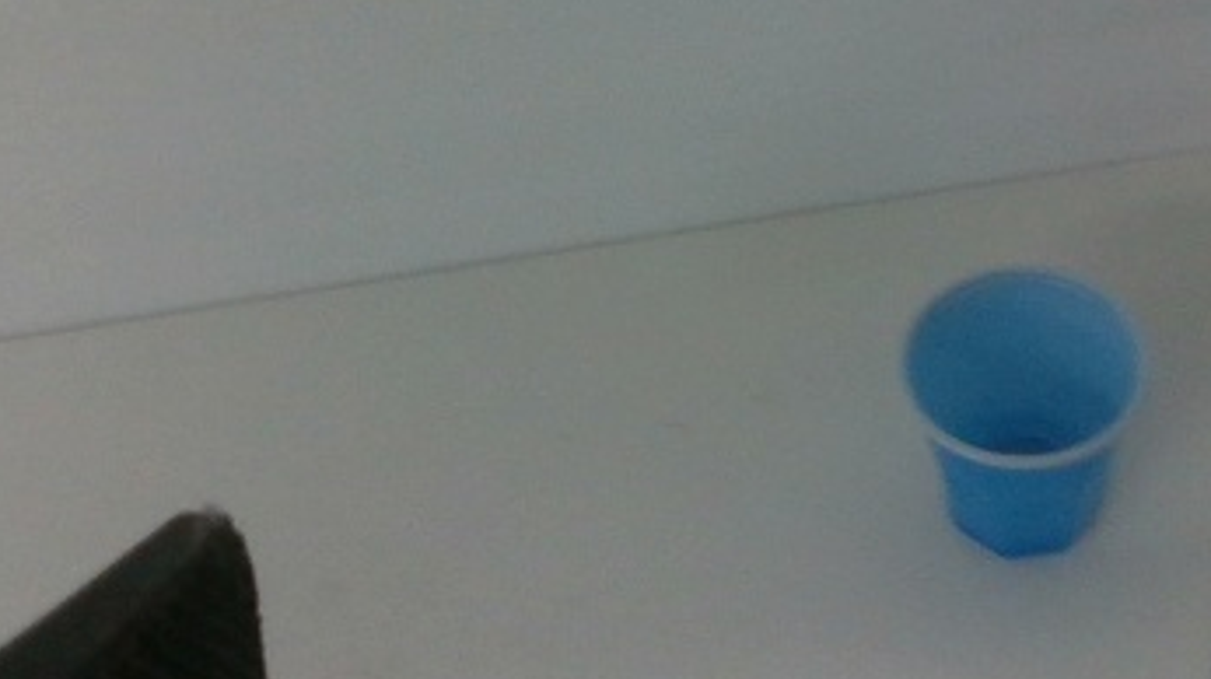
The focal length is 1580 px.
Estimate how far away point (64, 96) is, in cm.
55.0
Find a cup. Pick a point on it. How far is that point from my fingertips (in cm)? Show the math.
Where the fingertips would meet: pixel (729, 648), depth: about 11.9 cm
Cup: pixel (1023, 355), depth: about 49.3 cm
Ahead = object depth - fingertip depth = 49.3 - 11.9 = 37.4 cm
Right of the fingertips: about 11.5 cm
Down from the fingertips: about 1.0 cm
Total distance = sqrt(ahead^2 + right^2 + down^2) = sqrt(37.4^2 + 11.5^2 + 1.0^2) = 39.1 cm
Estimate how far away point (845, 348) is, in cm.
57.2
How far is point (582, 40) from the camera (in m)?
0.55
